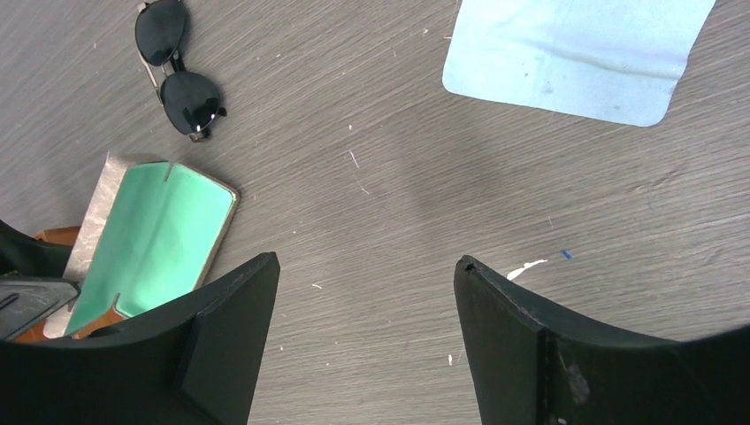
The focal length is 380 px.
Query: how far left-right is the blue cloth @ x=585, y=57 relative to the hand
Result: right by 13.3 centimeters
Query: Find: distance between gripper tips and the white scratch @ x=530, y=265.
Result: 15.6 centimeters
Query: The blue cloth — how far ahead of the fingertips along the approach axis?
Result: 13.8 centimeters
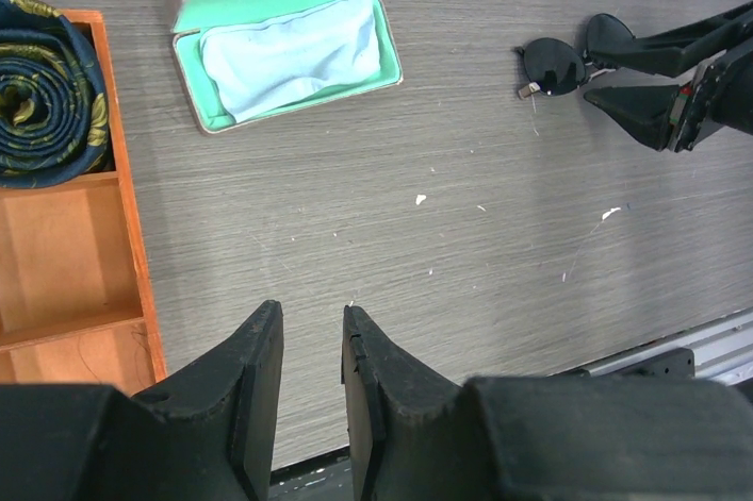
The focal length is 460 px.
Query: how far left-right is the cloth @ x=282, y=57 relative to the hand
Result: left by 2.3 centimeters
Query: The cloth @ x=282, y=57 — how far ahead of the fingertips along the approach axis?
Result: 23.4 centimeters
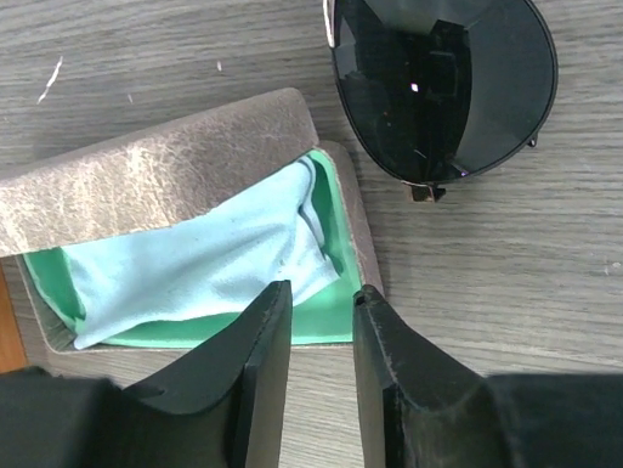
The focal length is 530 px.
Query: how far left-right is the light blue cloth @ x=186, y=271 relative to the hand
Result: left by 5.1 centimeters
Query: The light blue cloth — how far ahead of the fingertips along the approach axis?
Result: 3.6 centimeters
